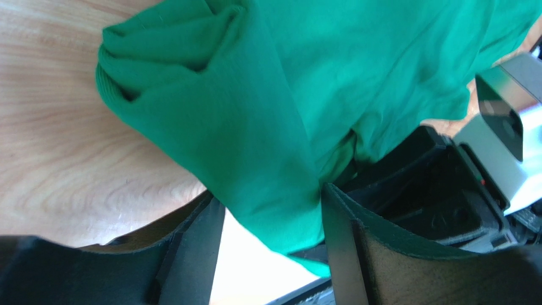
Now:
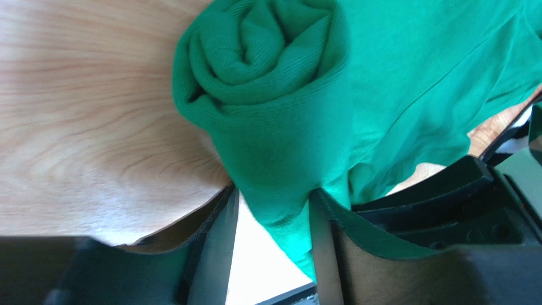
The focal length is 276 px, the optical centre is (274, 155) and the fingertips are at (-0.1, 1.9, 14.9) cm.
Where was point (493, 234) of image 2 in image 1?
[455, 219]
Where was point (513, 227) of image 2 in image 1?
[471, 211]
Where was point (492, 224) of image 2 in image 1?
[453, 208]
